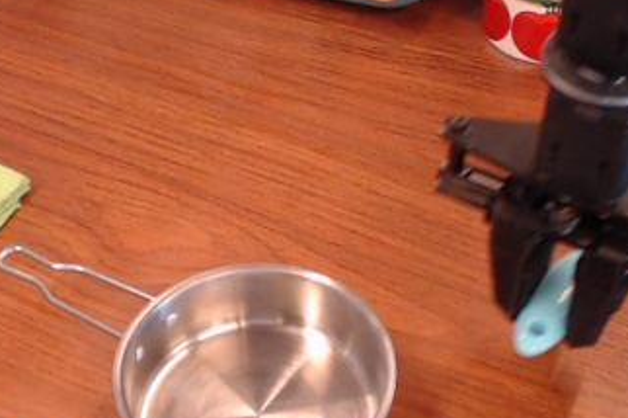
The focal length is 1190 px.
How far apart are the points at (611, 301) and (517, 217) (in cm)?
4.1
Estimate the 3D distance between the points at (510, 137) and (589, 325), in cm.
6.9
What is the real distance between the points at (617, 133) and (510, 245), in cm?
6.4
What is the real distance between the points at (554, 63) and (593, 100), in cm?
1.8
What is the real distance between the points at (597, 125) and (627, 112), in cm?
1.5
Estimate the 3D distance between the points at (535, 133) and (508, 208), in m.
0.026
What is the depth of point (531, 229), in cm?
39.2
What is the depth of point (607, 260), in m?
0.376
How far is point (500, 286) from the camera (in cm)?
41.4
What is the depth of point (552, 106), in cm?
35.4
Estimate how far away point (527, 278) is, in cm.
41.5
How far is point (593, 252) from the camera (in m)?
0.378
